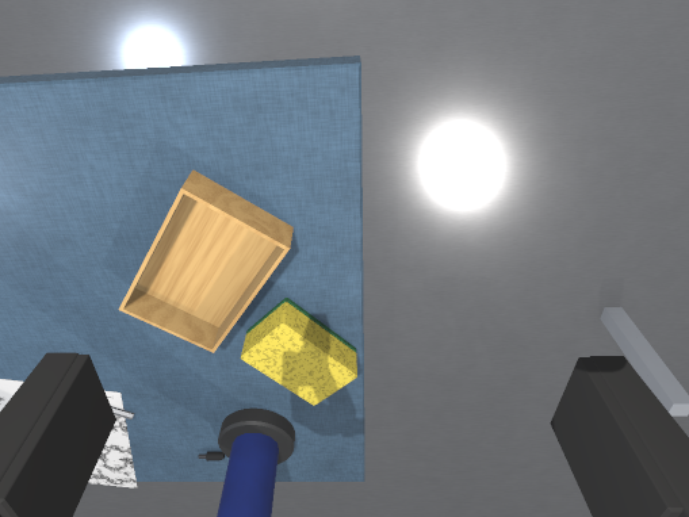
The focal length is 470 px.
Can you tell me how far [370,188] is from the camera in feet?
3.848

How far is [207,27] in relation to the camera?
3.184 ft

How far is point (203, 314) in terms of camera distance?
447 mm

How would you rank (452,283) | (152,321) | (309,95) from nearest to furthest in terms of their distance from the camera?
(309,95)
(152,321)
(452,283)

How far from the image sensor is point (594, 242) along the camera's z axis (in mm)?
1266

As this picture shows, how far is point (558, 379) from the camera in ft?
5.102

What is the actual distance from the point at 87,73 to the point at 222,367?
300mm

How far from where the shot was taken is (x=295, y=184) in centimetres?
37.7

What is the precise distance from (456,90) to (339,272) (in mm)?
769

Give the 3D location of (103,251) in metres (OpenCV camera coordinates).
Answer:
(-0.216, -0.007, 0.410)

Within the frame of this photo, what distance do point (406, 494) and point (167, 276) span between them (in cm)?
185.6

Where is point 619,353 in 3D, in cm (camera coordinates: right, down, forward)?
(85.0, 29.8, 149.1)

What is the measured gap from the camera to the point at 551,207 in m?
1.208

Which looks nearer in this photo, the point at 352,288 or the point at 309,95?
the point at 309,95

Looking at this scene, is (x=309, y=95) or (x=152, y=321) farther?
(x=152, y=321)

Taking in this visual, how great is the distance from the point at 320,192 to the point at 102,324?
0.868ft

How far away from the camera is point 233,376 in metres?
0.500
